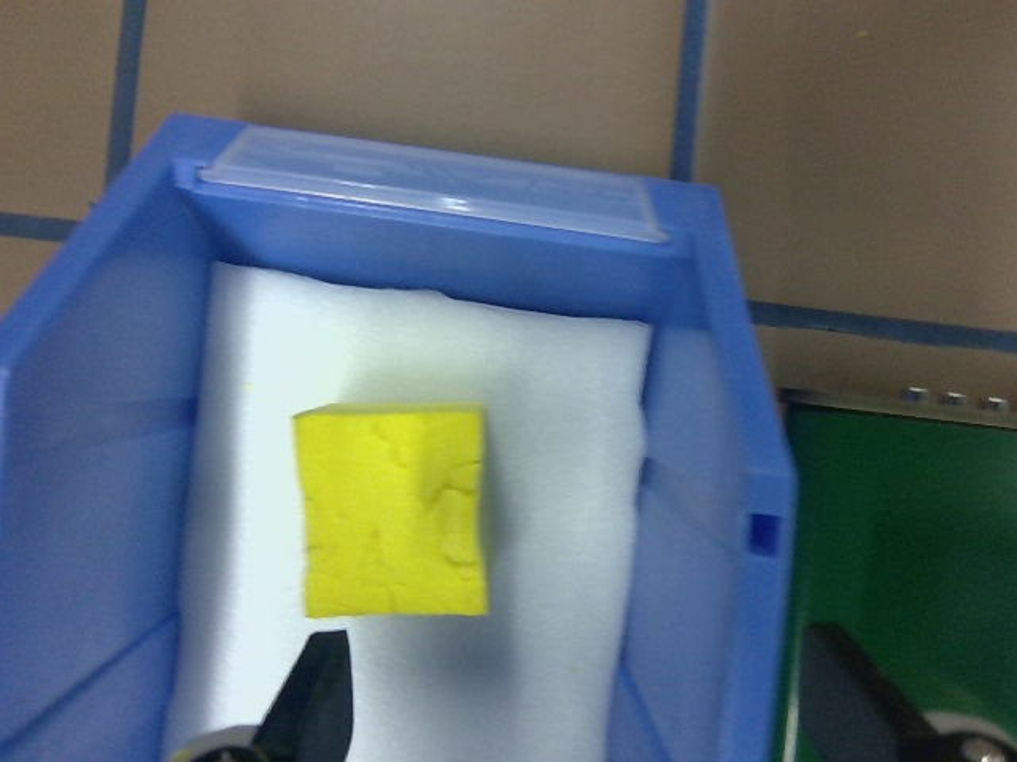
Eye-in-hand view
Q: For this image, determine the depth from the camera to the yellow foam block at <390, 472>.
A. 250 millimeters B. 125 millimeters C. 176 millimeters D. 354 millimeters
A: A.
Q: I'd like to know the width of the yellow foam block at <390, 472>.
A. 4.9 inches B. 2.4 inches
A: B.
